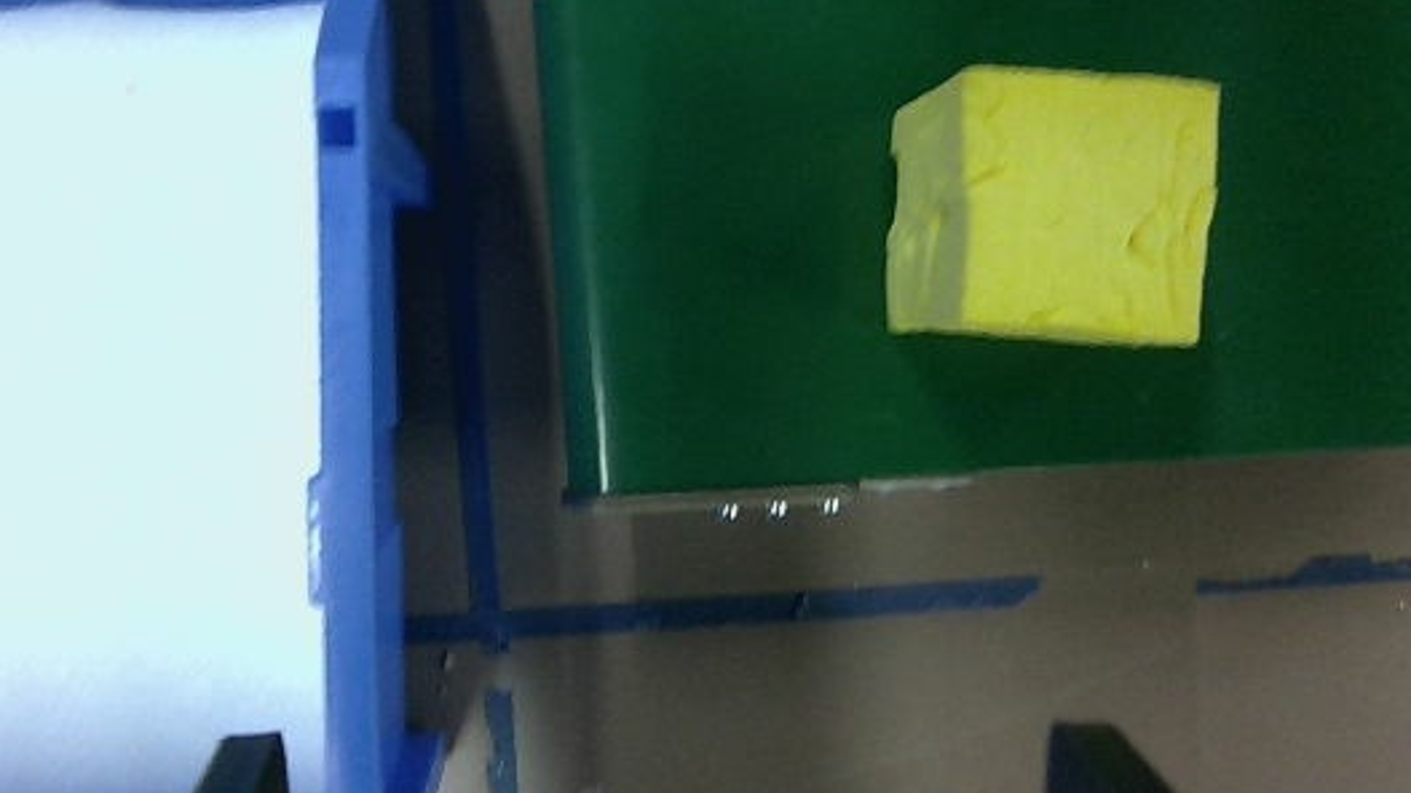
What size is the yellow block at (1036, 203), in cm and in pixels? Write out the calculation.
Real size ≈ 7.4 cm
Endpoints: (899, 195), (1212, 214)
Size in the image = √((1212 − 899)² + (214 − 195)²) = 314 px
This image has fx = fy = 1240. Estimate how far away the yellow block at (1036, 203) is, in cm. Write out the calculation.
Depth = focal length × real size / size in the image = 1240 × 7.4 / 314 = 29.2 cm
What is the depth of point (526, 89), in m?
0.412
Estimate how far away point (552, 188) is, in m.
0.349
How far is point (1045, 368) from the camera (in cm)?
34.0
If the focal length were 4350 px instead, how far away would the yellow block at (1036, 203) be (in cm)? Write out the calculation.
Depth = focal length × real size / size in the image = 4350 × 7.4 / 314 = 102.5 cm
